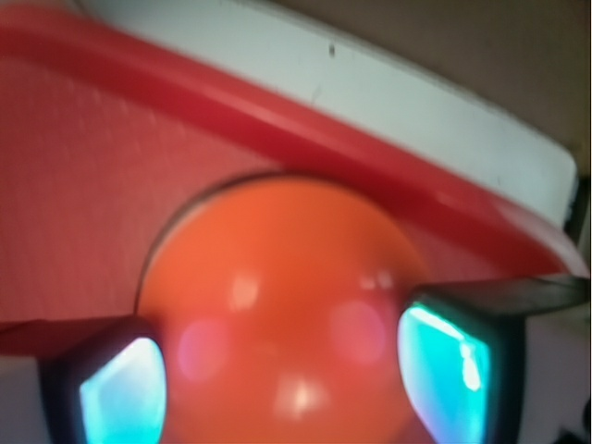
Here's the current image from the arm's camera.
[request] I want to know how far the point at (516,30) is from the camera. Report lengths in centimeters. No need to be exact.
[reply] 9 cm
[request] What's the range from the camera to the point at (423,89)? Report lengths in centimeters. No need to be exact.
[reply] 12 cm
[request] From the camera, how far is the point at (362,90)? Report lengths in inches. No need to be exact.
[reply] 4 in
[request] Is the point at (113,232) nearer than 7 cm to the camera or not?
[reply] no
